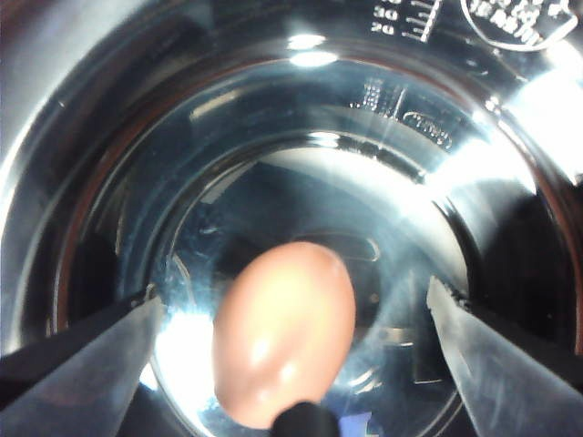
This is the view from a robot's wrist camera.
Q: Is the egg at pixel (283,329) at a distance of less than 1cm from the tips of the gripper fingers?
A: no
